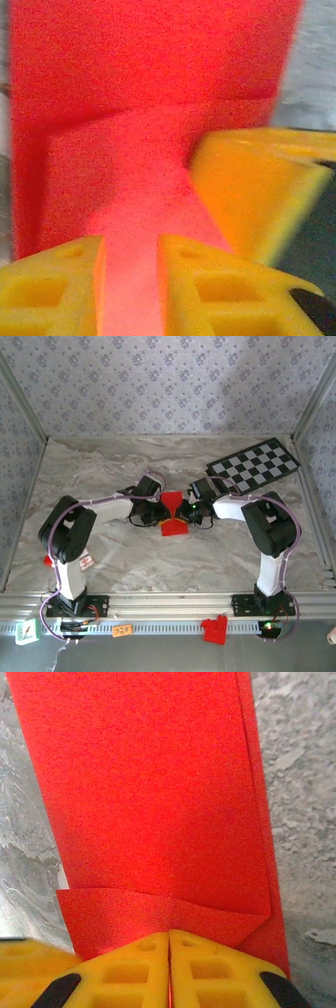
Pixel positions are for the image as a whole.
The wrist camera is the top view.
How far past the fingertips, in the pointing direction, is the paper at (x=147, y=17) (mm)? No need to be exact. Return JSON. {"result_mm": 23}
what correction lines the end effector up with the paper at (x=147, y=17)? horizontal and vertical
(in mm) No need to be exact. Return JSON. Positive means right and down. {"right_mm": 4, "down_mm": -56}
